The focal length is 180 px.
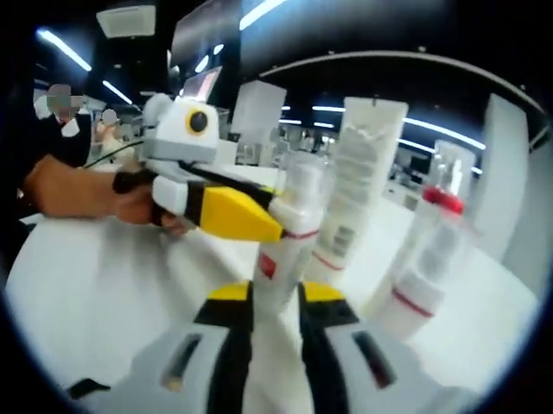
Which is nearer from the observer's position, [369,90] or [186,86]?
[186,86]

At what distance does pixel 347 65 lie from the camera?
2.43 meters

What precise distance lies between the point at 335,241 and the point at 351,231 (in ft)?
0.06

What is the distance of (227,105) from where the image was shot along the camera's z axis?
15.184 ft

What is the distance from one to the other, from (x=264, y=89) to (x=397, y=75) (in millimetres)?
3288

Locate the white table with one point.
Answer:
(104,285)

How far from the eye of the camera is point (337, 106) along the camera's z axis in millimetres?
4721

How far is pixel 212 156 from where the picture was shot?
0.606ft

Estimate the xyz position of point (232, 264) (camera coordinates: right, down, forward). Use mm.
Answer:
(-46, 64, 180)

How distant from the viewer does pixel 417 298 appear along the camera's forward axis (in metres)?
0.05

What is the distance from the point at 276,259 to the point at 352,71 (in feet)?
12.66

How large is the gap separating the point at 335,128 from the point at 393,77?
2.97 m

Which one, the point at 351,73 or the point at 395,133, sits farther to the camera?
the point at 351,73

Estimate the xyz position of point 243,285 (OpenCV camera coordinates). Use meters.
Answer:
(-0.021, 0.052, 0.106)

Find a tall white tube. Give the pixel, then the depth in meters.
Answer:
(363, 181), 0.130 meters

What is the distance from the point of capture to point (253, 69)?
3.55 m

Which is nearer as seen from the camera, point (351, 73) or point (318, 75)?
point (351, 73)

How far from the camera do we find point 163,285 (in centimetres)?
12.5

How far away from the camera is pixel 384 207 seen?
605mm
